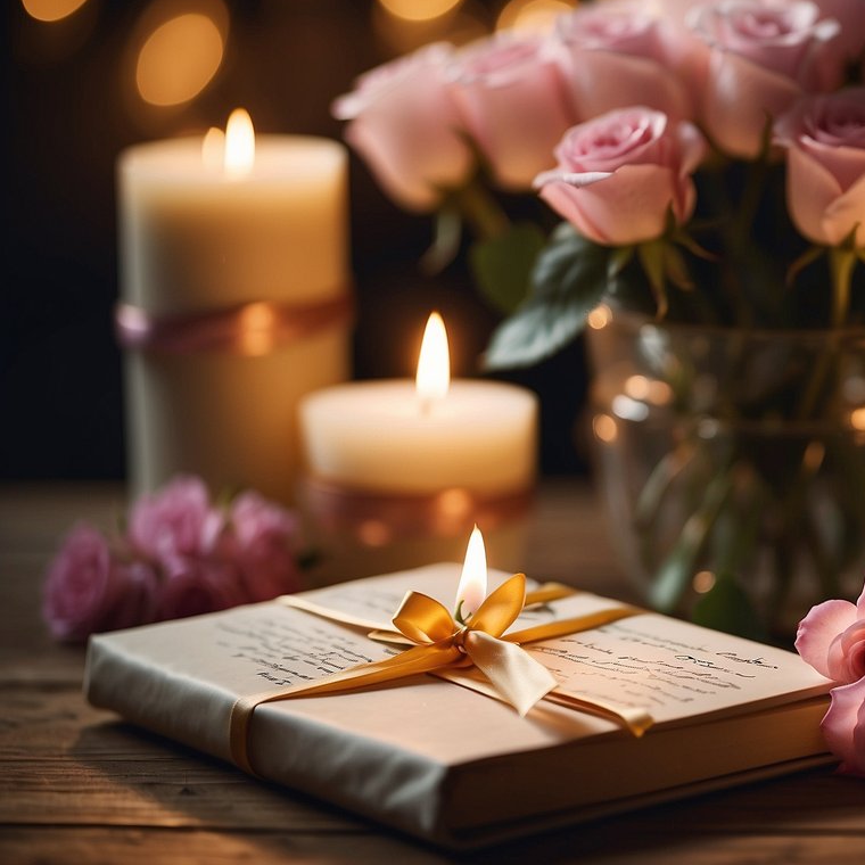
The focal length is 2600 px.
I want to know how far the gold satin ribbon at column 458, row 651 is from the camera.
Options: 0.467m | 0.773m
0.773m
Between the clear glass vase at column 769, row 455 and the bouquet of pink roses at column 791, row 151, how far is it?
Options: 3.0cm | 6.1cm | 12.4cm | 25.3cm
12.4cm
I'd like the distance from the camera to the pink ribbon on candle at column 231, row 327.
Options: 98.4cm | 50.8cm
98.4cm
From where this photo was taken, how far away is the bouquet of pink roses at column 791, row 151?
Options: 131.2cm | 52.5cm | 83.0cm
83.0cm
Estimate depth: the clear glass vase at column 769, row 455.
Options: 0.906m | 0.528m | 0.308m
0.906m
